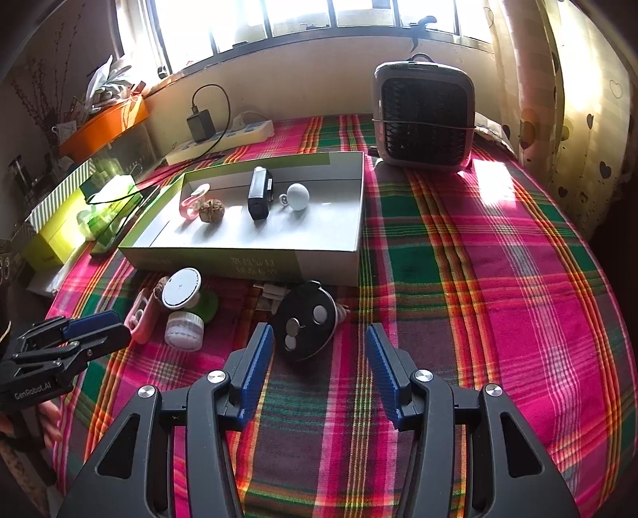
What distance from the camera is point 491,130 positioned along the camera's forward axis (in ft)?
0.928

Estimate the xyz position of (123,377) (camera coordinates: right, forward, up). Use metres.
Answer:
(-0.159, 0.138, -0.091)

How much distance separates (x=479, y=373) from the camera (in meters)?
0.113

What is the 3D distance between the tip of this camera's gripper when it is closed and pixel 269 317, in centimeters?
4.8

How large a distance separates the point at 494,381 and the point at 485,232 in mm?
135

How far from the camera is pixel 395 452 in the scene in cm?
9.5

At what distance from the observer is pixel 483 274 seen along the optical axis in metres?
0.156

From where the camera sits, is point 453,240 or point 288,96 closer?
point 453,240

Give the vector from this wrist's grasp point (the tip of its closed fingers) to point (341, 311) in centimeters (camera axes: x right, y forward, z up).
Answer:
(1.4, 1.9, 0.9)

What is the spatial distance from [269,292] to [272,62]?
20.67 inches

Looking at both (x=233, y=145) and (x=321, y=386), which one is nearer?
(x=321, y=386)

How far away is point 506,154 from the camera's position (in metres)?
0.293

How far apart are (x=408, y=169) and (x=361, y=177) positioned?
66mm

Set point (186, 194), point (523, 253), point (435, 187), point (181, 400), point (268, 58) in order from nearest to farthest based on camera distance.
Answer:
point (181, 400)
point (523, 253)
point (435, 187)
point (186, 194)
point (268, 58)

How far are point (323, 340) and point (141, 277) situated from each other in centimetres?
21.0

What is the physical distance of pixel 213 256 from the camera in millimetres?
170

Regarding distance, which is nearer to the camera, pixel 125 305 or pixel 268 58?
pixel 125 305

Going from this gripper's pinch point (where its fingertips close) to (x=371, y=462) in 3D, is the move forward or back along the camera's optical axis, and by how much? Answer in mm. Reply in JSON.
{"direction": "back", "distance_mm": 35}

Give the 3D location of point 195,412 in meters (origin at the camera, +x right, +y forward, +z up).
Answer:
(-0.036, 0.058, -0.043)

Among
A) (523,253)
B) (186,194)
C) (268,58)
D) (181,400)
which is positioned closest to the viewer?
(181,400)

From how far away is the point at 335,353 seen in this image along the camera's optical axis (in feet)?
0.458

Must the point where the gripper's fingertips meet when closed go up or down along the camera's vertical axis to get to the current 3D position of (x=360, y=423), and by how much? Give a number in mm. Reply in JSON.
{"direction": "down", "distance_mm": 47}

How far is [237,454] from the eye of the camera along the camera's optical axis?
10.3 cm

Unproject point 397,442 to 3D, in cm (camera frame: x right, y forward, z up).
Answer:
(4.2, 9.9, -9.1)

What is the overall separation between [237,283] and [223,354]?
59mm

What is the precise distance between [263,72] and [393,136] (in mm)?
394

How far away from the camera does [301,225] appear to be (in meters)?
0.220
